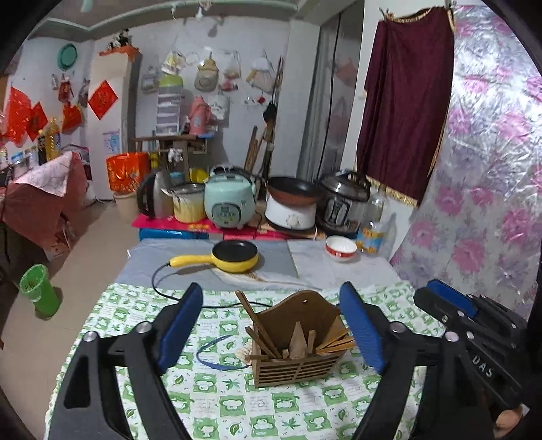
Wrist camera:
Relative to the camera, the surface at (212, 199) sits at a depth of 0.786 m.
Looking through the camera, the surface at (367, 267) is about 0.710 m away.
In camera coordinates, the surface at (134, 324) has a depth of 0.371 m.
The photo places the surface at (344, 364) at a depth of 0.354 m.
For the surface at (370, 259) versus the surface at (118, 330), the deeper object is the surface at (370, 259).
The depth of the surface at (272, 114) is 1.956 m.
